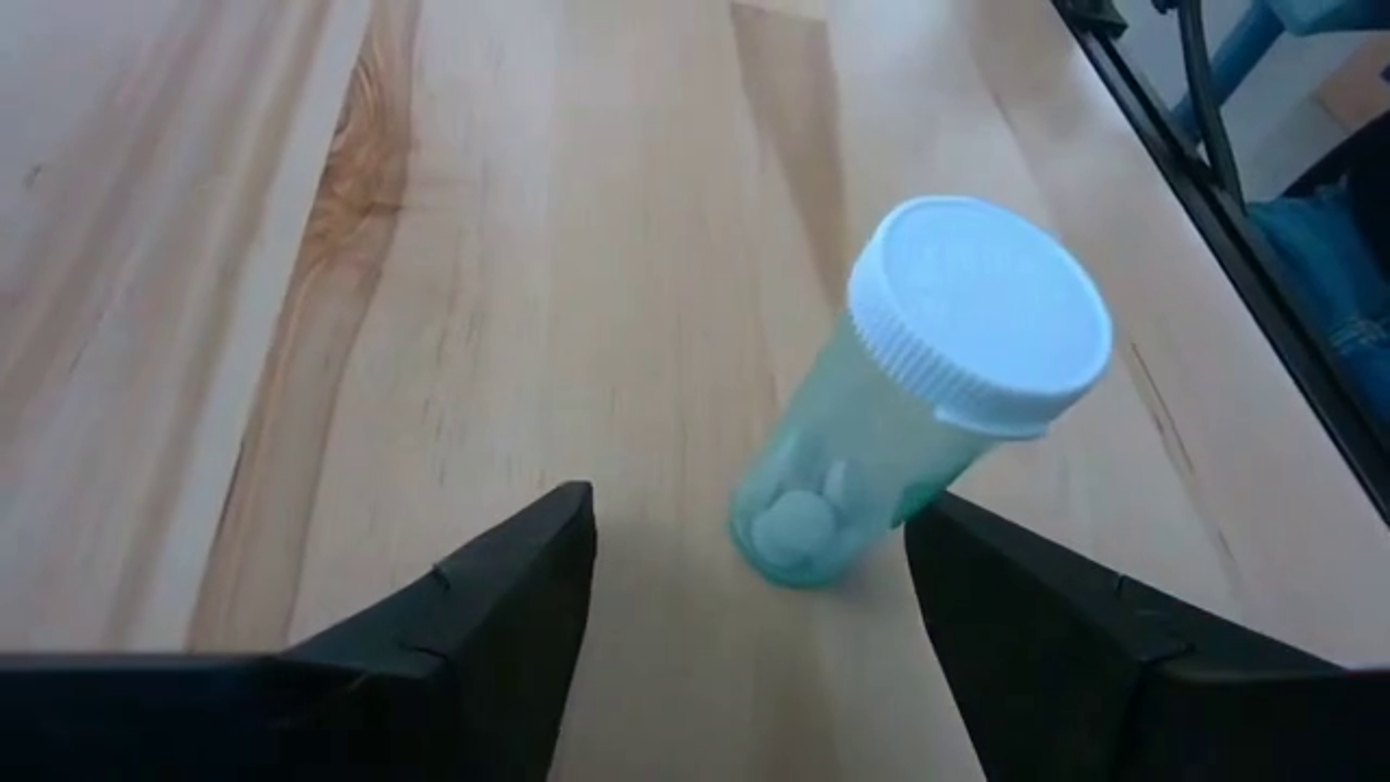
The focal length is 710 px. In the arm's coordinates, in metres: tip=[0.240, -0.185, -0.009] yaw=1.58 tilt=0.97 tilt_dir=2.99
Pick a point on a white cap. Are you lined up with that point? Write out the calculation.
White cap: at (978, 307)
Spot straight below the gripper: (765, 519)
Offset right in the picture ~ 0.008 m
Offset up in the picture ~ 0.003 m
Picture right, in the arm's axes = (cos(yaw), sin(yaw)) = (cos(1.58), sin(1.58)) = (-0.009, 1.000)
Picture up, in the arm's axes = (-sin(yaw), cos(yaw)) = (-1.000, -0.009)
Move = offset right * picture right + offset up * picture up = 0.008 * (-0.009, 1.000) + 0.003 * (-1.000, -0.009) = (-0.003, 0.008) m
Target = tip + move = (0.240, -0.185) + (-0.003, 0.008) = (0.237, -0.177) m
Length of the move = sqrt((-0.003)**2 + 0.008**2) = 0.009 m
Lined up (within 0.02 m)? 0.009 < 0.02, so yes
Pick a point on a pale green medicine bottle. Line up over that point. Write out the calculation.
Pale green medicine bottle: at (963, 357)
Spot straight below the gripper: (765, 519)
Offset right in the picture ~ 0.005 m
Offset up in the picture ~ -0.004 m
Picture right, in the arm's axes = (cos(yaw), sin(yaw)) = (cos(1.58), sin(1.58)) = (-0.009, 1.000)
Picture up, in the arm's axes = (-sin(yaw), cos(yaw)) = (-1.000, -0.009)
Move = offset right * picture right + offset up * picture up = 0.005 * (-0.009, 1.000) + (-0.004) * (-1.000, -0.009) = (0.004, 0.005) m
Target = tip + move = (0.240, -0.185) + (0.004, 0.005) = (0.244, -0.180) m
Length of the move = sqrt(0.004**2 + 0.005**2) = 0.006 m
Lined up before the move (within 0.02 m)? 0.006 < 0.02, so yes
